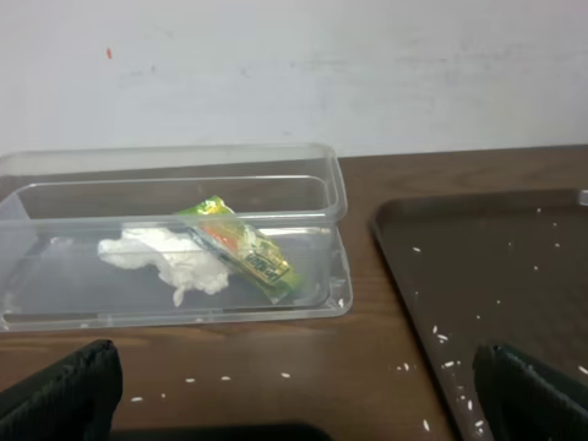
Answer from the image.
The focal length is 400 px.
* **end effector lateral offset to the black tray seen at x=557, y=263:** right: 0.249 m
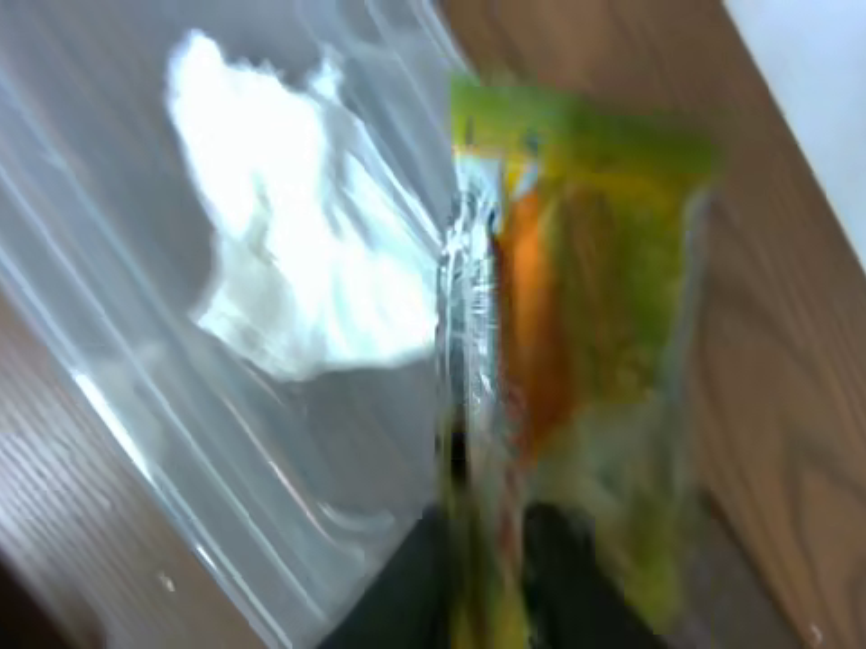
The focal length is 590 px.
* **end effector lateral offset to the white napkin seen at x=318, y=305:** left: 0.067 m
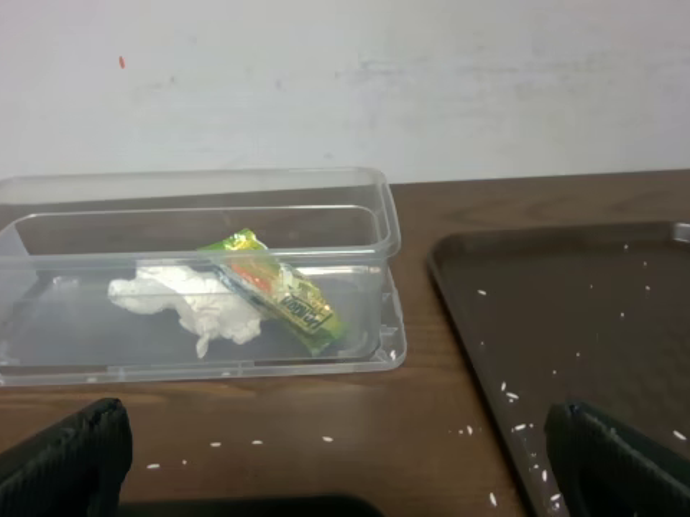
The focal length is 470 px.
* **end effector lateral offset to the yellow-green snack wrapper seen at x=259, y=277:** left: 0.048 m
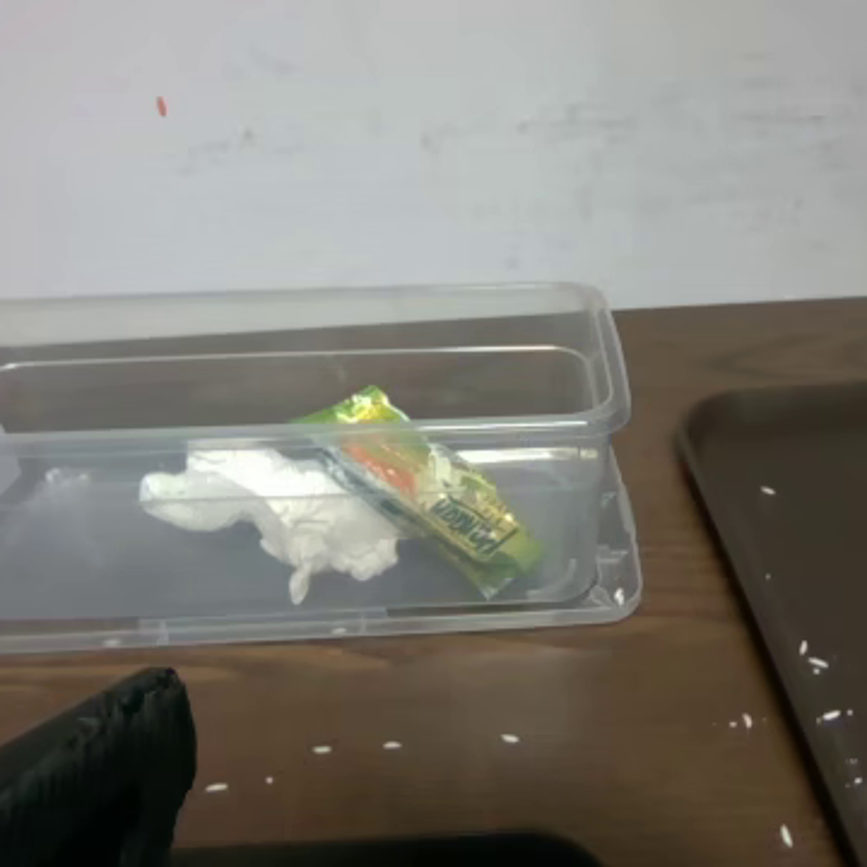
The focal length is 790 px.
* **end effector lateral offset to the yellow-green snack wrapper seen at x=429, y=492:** left: 0.041 m
